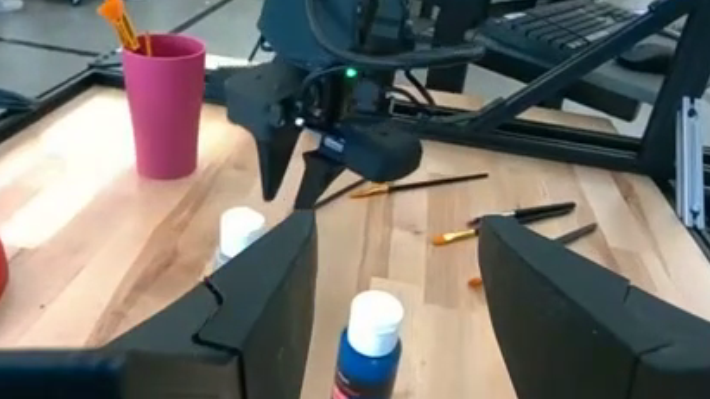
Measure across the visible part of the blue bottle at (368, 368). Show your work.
True size ≈ 3.3 cm
Edge pixels: (335, 364), (396, 372)
Size in the image = √((396 − 335)² + (372 − 364)²) = 62 px
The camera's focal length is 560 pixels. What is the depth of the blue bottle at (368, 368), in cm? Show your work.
Distance = focal length × true size / size in the image = 560 × 3.3 / 62 = 29.8 cm
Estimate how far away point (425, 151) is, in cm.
67.6
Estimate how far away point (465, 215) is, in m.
0.56
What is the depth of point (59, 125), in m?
0.63
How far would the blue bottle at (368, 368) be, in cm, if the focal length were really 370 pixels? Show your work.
Distance = focal length × true size / size in the image = 370 × 3.3 / 62 = 19.7 cm
